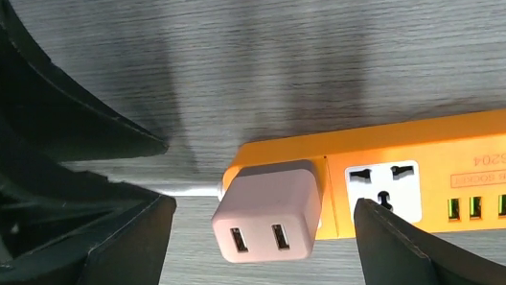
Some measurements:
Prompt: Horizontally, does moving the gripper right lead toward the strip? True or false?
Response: True

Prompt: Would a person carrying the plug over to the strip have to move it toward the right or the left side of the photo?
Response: Right

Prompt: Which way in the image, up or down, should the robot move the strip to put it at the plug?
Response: Down

